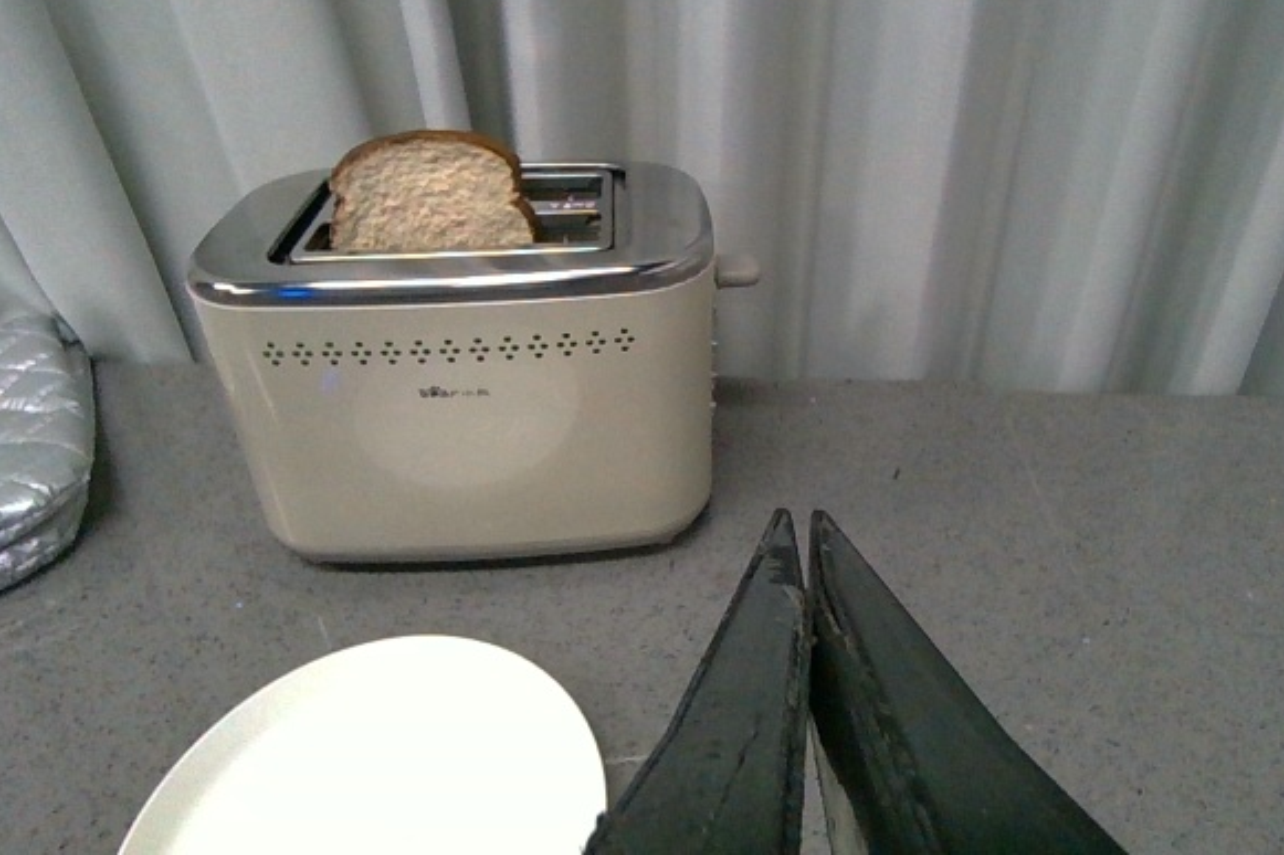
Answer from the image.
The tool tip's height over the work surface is 289 millimetres.
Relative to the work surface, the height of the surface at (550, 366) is 138 millimetres.
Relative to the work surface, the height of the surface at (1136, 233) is 123 millimetres.
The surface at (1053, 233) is 111 millimetres above the work surface.
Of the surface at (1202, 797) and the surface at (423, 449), the surface at (1202, 797) is lower.
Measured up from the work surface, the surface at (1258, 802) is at 0 millimetres.
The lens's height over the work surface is 359 millimetres.
